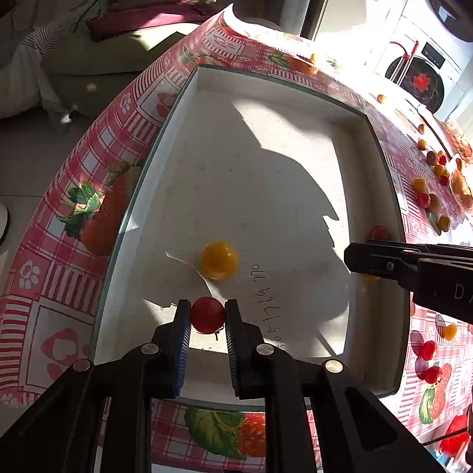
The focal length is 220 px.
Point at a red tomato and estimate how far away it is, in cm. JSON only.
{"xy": [206, 312], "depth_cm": 11.5}
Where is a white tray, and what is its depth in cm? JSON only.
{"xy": [267, 166], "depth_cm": 18.1}
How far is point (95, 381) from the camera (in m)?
0.06
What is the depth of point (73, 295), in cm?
13.3
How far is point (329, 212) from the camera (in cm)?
17.1
